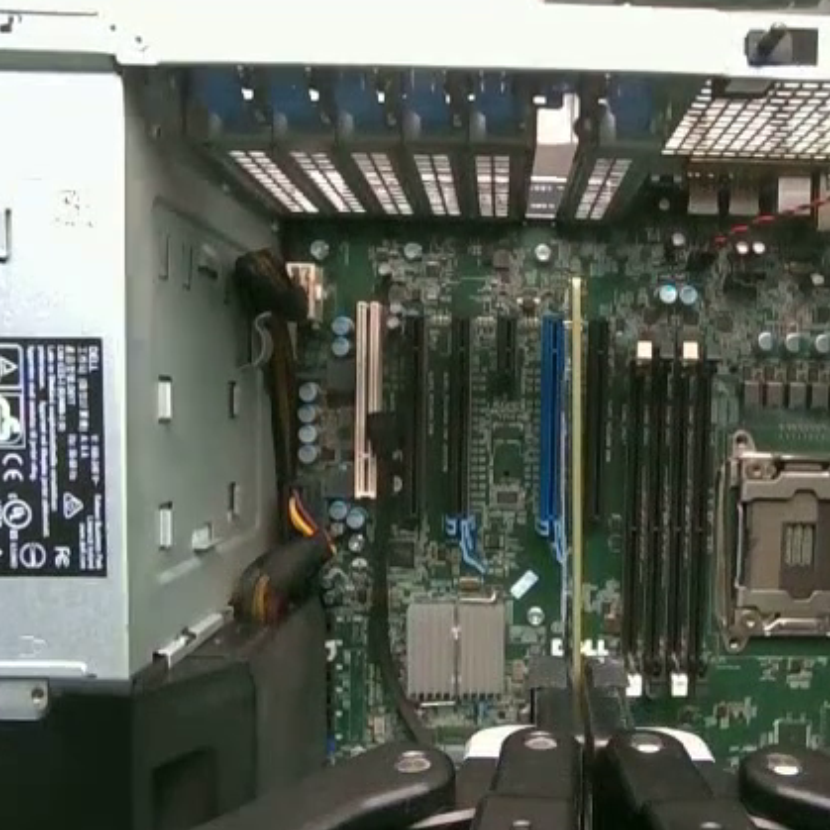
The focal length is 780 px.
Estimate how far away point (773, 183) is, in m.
0.333
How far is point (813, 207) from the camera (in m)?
0.327
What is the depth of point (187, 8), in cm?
19.7
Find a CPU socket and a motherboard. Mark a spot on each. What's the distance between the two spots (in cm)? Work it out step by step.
CPU socket: at (805, 521), depth ≈ 35.8 cm
Motherboard: at (640, 434), depth ≈ 35.4 cm
Difference in the image plane ≈ 8.6 cm
Depth difference = 35.8 - 35.4 = 0.4 cm
Total distance = √(difference in the image plane² + depth difference²) = √(8.6² + 0.4²) = 8.6 cm
